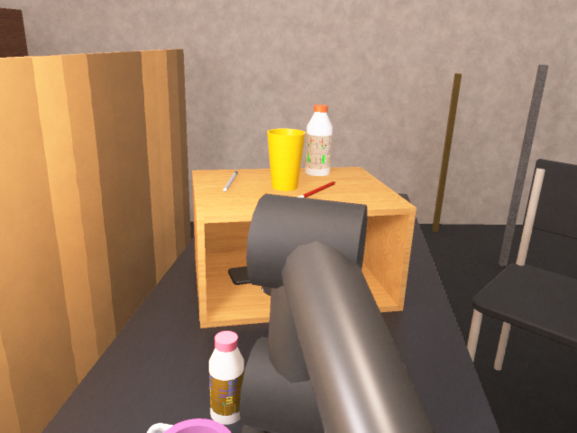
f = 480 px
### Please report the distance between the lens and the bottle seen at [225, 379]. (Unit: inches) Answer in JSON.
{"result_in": 25.2}

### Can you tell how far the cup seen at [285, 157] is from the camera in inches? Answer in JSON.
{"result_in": 36.6}

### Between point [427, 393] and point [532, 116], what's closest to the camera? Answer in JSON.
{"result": "point [427, 393]"}

